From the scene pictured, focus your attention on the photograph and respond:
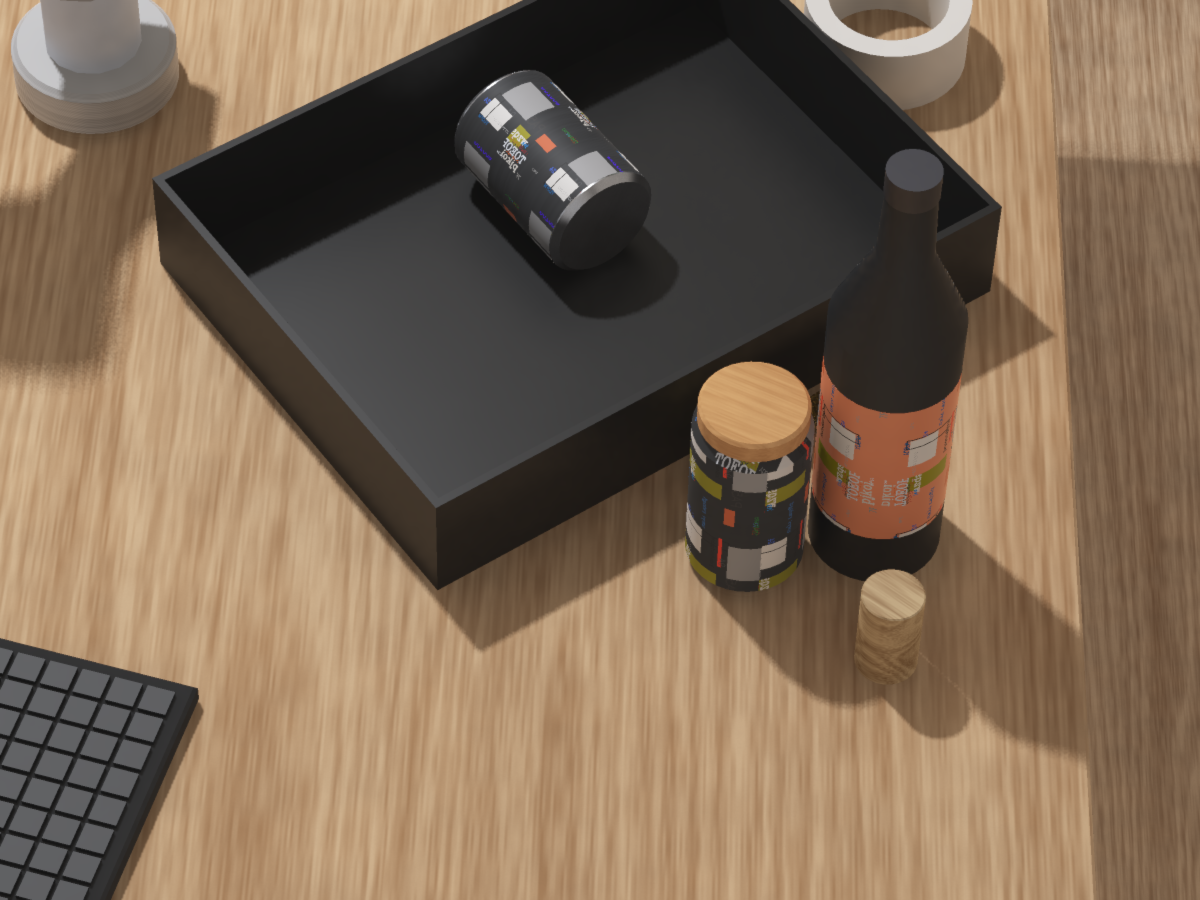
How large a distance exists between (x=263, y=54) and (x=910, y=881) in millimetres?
722

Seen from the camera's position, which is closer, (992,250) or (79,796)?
(79,796)

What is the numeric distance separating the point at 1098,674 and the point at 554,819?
1101 millimetres

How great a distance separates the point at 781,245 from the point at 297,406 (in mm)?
320

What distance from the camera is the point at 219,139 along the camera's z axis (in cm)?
253.8

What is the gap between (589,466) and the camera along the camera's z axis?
2.330 m

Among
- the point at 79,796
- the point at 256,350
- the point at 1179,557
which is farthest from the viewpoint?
the point at 1179,557

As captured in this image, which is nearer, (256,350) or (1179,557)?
(256,350)

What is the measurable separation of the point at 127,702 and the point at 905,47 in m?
0.656

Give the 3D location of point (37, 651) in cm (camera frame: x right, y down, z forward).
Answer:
(-31.1, 11.1, 227.1)

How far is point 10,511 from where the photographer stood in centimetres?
235.1

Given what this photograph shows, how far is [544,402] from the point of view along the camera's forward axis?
7.892 ft

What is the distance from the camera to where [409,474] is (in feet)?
7.470

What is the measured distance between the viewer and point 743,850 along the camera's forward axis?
2.213 metres

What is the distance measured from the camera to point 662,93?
8.419 ft

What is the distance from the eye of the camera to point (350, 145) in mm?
2499

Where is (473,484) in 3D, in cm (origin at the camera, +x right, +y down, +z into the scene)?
(-7.0, 1.9, 227.3)

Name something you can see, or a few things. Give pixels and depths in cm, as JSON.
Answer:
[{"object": "can", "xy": [552, 170], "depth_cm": 242.8}]
